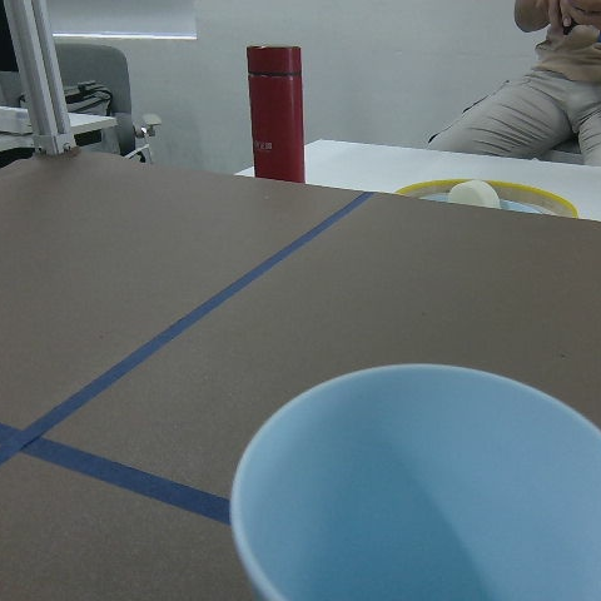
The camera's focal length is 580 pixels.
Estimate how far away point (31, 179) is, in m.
0.609
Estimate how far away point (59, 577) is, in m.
0.188
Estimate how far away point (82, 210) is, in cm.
52.2
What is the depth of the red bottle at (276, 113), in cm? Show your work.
Real span ≈ 6.2 cm
Endpoints: (250, 115), (301, 113)
Span in the image = √((301 - 250)² + (115 - 113)²) = 51 px
Depth = focal length × real span / span in the image = 580 × 6.2 / 51 = 70.5 cm
